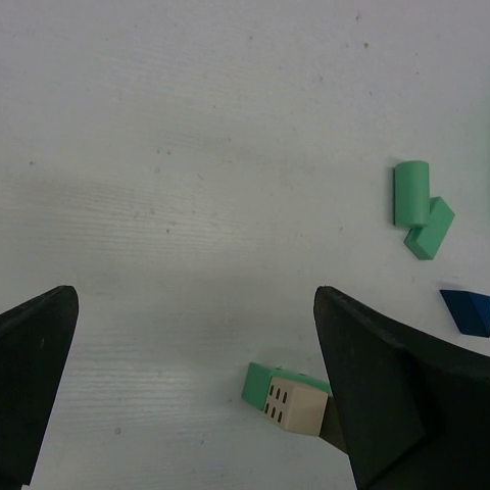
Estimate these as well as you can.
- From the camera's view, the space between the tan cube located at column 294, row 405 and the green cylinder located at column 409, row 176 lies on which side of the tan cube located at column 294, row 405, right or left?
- Right
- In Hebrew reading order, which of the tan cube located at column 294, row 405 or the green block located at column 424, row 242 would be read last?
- The tan cube
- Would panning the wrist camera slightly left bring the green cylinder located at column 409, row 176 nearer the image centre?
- No
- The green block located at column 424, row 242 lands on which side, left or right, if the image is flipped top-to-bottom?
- Right
